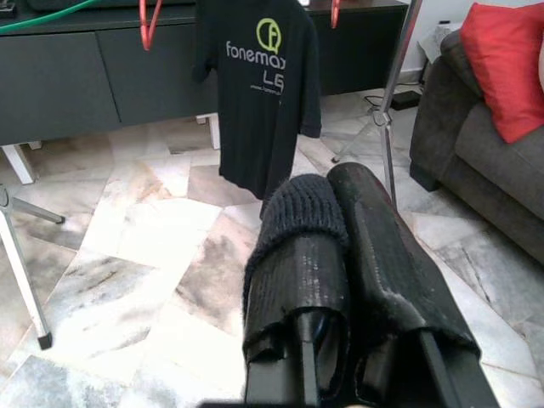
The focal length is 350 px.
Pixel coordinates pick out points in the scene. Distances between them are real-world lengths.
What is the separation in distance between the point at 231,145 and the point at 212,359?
57.3cm

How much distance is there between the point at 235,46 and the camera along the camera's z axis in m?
0.816

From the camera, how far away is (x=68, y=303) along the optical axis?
93.3 cm

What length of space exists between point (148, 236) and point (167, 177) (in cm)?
31.2

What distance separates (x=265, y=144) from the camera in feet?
3.032

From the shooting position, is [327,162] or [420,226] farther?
[327,162]

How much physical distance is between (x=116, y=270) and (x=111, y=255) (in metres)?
0.065

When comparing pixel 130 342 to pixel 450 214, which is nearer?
pixel 130 342

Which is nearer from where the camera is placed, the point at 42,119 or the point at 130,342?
the point at 130,342

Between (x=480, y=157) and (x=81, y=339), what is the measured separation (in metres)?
1.217

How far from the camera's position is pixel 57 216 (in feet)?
3.707

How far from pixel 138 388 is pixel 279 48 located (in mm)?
818

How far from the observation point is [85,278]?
0.993 m

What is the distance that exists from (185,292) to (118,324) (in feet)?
0.602

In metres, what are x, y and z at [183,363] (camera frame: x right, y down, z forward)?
(-0.215, 0.395, 0.826)

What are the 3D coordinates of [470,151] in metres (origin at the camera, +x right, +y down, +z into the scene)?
(0.611, -0.144, 1.073)

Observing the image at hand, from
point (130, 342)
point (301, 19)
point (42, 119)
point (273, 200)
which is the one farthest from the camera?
point (42, 119)

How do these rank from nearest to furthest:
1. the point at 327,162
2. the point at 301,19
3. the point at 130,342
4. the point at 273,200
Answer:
1. the point at 273,200
2. the point at 301,19
3. the point at 130,342
4. the point at 327,162

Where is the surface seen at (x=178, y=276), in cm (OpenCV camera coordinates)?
(-27.6, 22.8, 100.6)

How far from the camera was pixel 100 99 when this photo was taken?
1116 millimetres

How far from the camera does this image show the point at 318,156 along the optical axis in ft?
4.913

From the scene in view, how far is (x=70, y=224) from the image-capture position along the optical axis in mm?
1147

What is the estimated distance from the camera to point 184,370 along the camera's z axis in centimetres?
81.5
